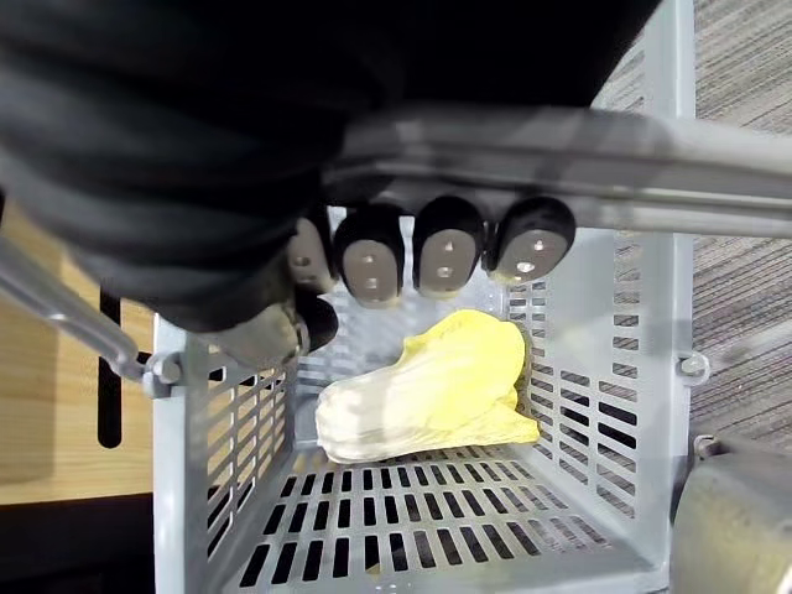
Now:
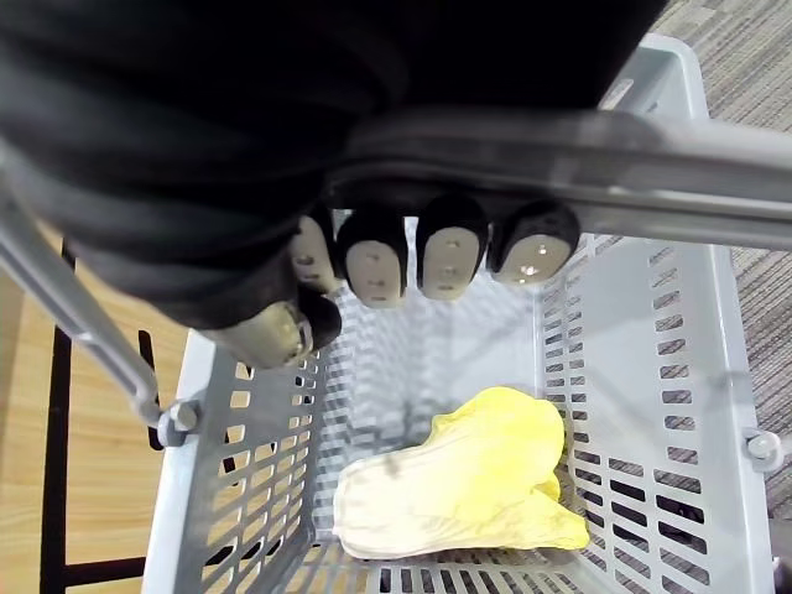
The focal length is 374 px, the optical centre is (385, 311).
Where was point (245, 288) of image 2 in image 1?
on the gripper
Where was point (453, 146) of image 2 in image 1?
on the gripper
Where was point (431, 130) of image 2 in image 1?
on the gripper
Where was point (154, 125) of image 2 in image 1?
on the gripper
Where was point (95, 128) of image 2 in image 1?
on the gripper
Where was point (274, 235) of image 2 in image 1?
on the gripper
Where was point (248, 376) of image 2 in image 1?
hidden
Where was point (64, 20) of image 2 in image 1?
on the gripper
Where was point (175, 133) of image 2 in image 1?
on the gripper
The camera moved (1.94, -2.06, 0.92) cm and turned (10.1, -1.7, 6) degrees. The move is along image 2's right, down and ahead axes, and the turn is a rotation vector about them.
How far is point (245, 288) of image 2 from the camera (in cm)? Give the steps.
Same point in image 1: it moves with the camera, so can't triangulate
Depth by eye ≈ 6.8 cm
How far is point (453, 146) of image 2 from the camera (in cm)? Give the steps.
Same point in image 1: it moves with the camera, so can't triangulate
Depth by eye ≈ 7.2 cm
